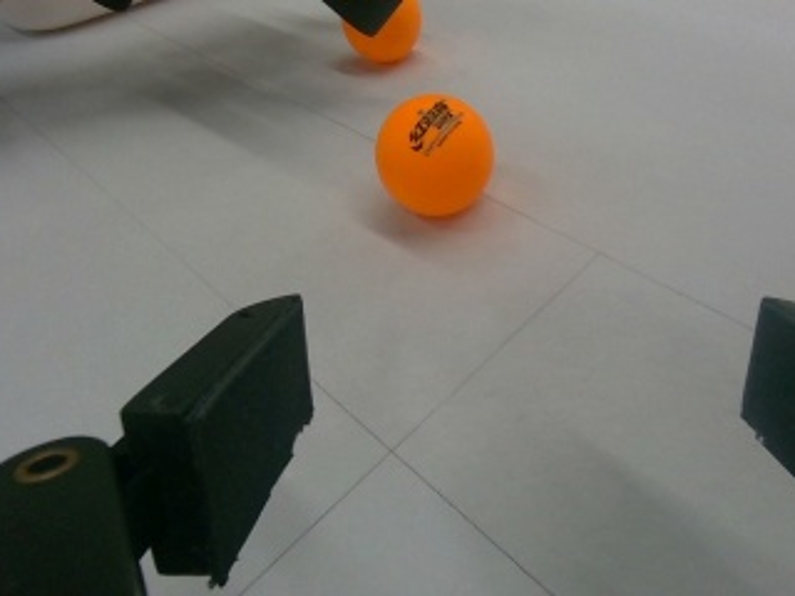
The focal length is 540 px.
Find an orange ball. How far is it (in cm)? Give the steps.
Location: (436, 150)
Endpoints: (434, 95), (434, 214)
Size in pixels = 214 − 95 = 119 px
True size ≈ 3.8 cm
Distance = focal length × true size / size in pixels = 540 × 3.8 / 119 = 17.2 cm
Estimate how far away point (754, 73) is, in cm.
25.5
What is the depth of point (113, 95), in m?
0.277
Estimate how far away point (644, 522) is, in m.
0.120
